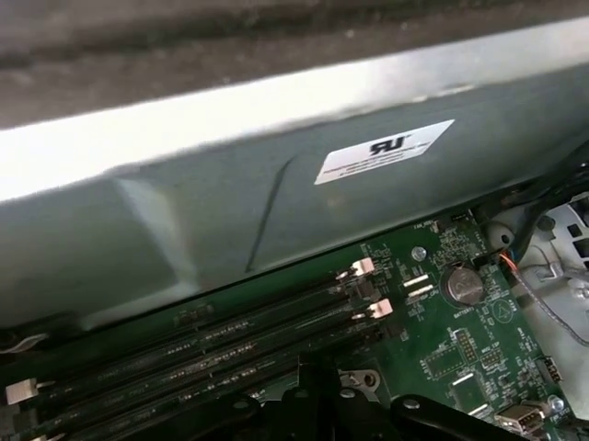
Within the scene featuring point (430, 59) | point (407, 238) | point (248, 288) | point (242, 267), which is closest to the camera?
point (430, 59)

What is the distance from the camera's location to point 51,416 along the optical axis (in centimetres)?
13.7

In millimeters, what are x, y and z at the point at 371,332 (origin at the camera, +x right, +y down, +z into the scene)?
(36, 51, 173)

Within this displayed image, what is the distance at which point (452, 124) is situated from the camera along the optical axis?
0.261ft

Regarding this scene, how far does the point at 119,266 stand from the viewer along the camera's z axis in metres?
0.097

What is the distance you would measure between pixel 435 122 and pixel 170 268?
0.283 feet

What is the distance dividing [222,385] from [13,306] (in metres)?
0.086

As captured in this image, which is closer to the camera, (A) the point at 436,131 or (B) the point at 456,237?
(A) the point at 436,131

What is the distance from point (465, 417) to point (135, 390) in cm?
12.5

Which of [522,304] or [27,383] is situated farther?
[522,304]

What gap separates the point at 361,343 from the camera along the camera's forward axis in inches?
6.79

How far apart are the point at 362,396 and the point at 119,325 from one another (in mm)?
108

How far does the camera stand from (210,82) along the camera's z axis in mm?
30

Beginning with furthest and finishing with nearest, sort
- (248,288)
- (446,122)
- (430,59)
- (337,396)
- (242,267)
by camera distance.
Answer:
(248,288) > (242,267) > (337,396) > (446,122) > (430,59)

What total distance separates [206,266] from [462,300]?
0.133 m

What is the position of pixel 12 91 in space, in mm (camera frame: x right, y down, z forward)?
(-21, -10, 27)

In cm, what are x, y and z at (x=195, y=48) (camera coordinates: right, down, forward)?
(-0.8, -1.5, 3.1)

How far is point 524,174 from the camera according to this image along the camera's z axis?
17.4cm

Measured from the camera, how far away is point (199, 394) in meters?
0.153

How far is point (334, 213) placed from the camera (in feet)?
0.391

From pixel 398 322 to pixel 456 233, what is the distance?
63 millimetres

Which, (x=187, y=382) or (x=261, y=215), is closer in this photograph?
(x=261, y=215)

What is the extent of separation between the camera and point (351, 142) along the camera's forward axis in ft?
0.229
